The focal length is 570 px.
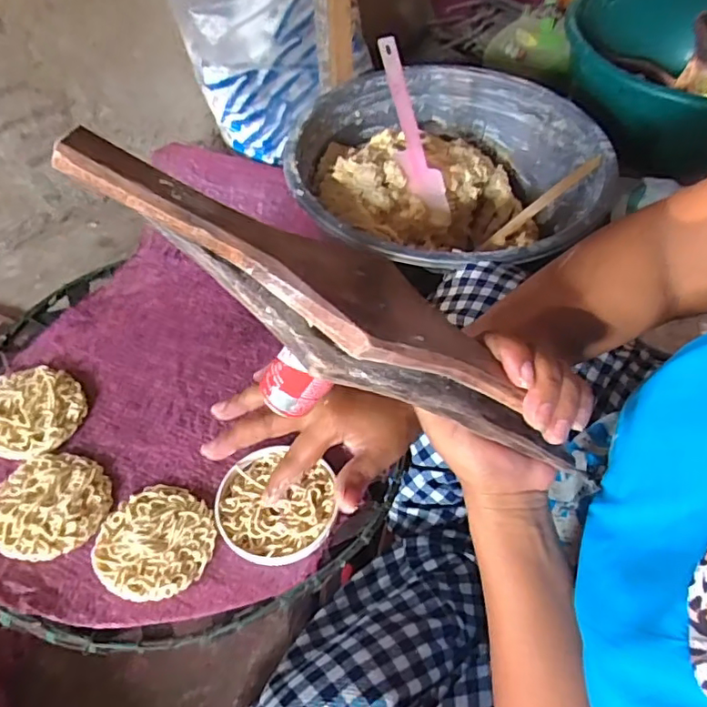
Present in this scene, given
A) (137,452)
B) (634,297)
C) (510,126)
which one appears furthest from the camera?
(510,126)

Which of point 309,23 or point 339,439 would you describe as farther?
point 309,23

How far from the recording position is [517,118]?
86.6 cm

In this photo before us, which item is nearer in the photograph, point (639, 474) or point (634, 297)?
point (639, 474)

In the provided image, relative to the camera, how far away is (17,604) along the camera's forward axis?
0.380 m

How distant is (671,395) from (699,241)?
0.333ft

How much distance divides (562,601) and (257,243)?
0.821 feet

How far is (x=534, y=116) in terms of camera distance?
84.5 cm

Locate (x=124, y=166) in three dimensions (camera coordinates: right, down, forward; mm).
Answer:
(-92, -74, 247)

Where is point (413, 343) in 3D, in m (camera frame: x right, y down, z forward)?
(0.029, -0.004, 0.270)

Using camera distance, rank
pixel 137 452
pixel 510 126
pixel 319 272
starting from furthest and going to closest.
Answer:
1. pixel 510 126
2. pixel 137 452
3. pixel 319 272

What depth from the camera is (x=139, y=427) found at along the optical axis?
467mm

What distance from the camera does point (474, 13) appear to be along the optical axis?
1.131 meters

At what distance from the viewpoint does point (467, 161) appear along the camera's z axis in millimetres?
825

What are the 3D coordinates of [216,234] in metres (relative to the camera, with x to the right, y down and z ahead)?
(-0.057, -0.049, 0.252)

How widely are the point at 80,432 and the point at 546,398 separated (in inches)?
14.25

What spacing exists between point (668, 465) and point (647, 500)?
0.023 metres

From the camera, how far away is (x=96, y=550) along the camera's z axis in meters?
0.396

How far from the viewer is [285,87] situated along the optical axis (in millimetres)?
922

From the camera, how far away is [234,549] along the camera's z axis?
395 millimetres

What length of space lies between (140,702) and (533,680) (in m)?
0.400

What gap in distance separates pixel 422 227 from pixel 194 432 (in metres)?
0.461
